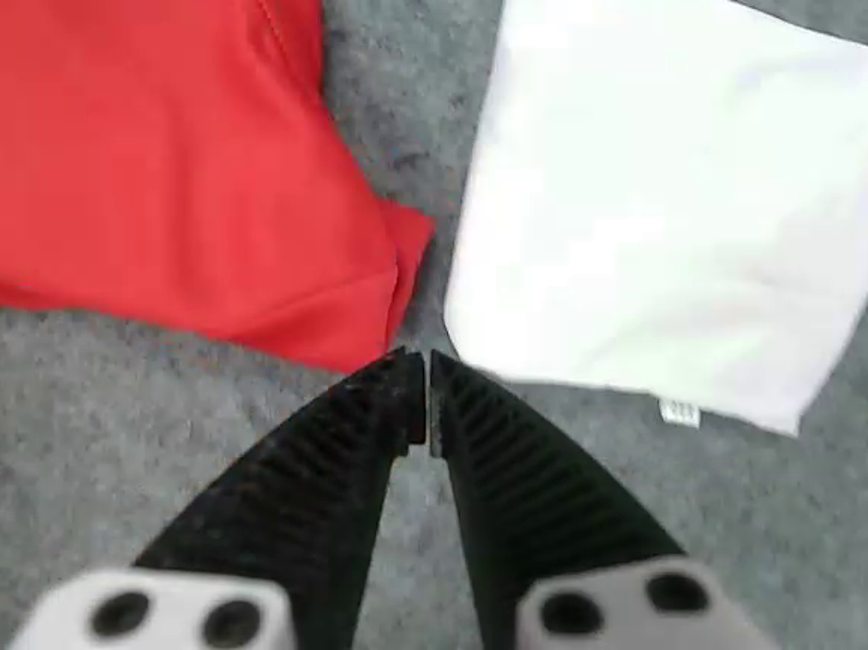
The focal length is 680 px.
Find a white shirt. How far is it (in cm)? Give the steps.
Position in the image: (683, 215)
Edges: (658, 397), (736, 5)
Apparent span = √((736 - 658)² + (397 - 5)²) = 400 px
Actual span ≈ 13.8 cm
Depth = focal length × actual span / apparent span = 680 × 13.8 / 400 = 23.5 cm
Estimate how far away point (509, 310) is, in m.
0.233
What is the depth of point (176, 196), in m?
0.229
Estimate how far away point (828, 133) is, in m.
0.239
